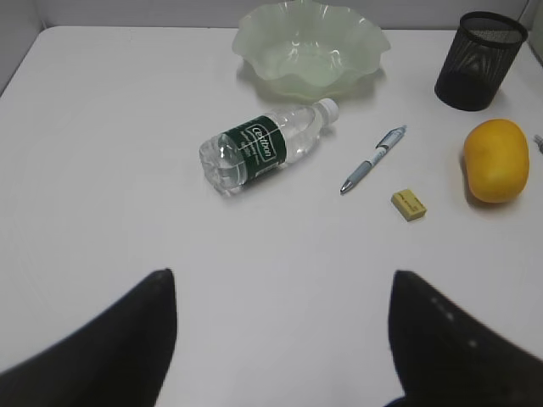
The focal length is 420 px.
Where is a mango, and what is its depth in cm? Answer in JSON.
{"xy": [496, 158], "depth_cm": 43.8}
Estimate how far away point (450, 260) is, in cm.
40.9
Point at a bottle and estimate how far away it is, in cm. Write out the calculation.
Pixel: (277, 137)
Edges: (260, 116), (281, 162)
Size in the image = √((281 - 260)² + (162 - 116)²) = 51 px
Physical size ≈ 5.5 cm
Distance from the camera = focal length · physical size / size in the image = 420 · 5.5 / 51 = 45.3 cm
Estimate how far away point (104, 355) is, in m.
0.077
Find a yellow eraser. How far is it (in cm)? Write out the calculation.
Pixel: (405, 203)
Edges: (398, 192), (419, 217)
Size in the image = √((419 - 398)² + (217 - 192)²) = 33 px
Physical size ≈ 3.5 cm
Distance from the camera = focal length · physical size / size in the image = 420 · 3.5 / 33 = 44.5 cm
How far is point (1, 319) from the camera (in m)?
0.352
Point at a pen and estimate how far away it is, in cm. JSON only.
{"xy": [394, 135], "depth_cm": 51.5}
